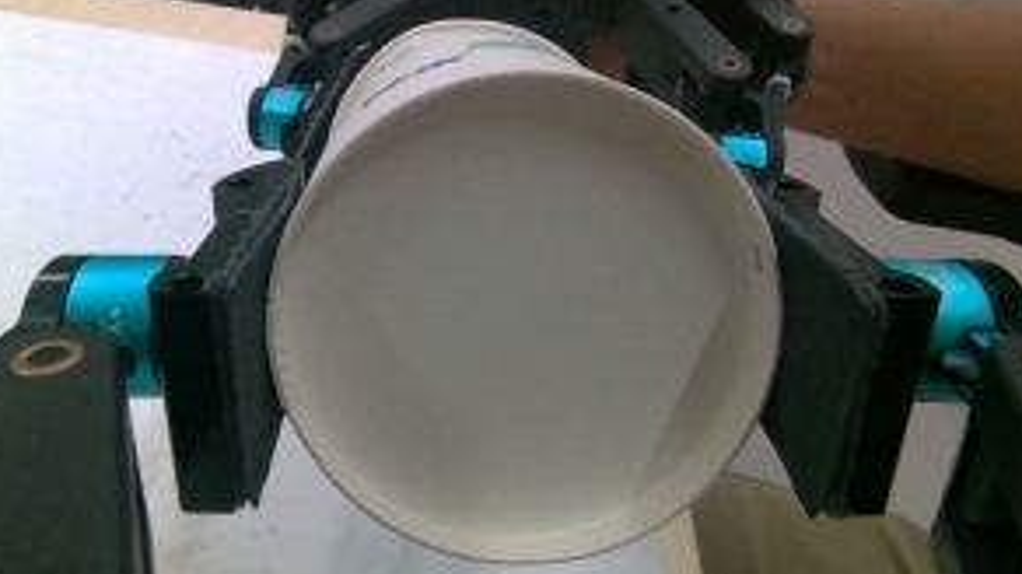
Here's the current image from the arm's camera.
Give me the width of the paper cup, please. I need it in inches. Answer: 2.1
Depth reading at the paper cup (inches)? Answer: 3.2
